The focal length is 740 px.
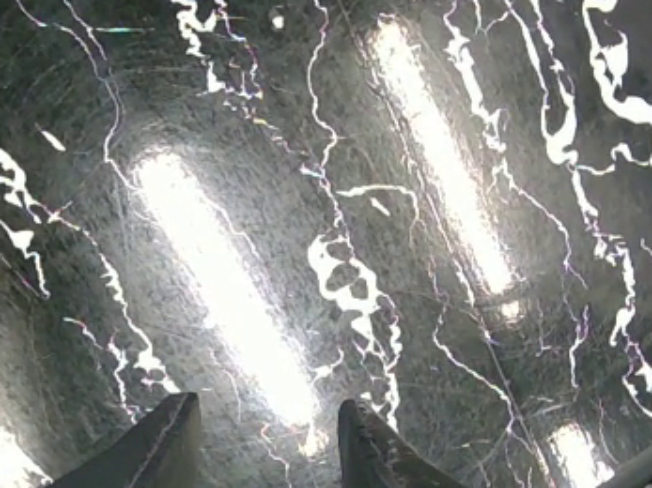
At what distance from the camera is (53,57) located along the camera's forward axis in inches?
10.88

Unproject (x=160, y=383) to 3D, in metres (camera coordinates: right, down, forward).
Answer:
(-0.070, 0.059, 0.302)

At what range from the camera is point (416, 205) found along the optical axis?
33.9cm

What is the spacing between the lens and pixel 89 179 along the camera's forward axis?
11.21 inches

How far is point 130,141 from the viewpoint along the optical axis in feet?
0.950

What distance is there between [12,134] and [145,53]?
6.0cm

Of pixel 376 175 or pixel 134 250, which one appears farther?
pixel 376 175

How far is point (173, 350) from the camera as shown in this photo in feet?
0.993

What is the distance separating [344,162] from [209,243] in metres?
0.069

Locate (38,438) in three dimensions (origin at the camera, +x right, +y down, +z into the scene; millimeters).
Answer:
(-117, 79, 285)

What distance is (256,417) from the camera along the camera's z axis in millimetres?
319

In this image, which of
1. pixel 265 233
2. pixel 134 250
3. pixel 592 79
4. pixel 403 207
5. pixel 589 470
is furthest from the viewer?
pixel 589 470

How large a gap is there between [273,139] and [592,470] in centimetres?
25.0

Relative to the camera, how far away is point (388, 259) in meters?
0.337

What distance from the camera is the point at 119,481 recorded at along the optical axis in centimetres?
9.1

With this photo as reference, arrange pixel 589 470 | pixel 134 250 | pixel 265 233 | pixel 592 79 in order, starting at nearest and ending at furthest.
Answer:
1. pixel 134 250
2. pixel 265 233
3. pixel 592 79
4. pixel 589 470

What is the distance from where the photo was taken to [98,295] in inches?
11.40

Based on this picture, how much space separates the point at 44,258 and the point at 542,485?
0.903 feet

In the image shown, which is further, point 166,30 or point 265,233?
point 265,233

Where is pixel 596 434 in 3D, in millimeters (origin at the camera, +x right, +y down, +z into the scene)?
(145, 103, 393)

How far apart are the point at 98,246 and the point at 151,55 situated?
0.255 feet

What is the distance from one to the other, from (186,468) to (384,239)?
217 mm

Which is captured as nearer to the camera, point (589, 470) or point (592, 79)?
point (592, 79)
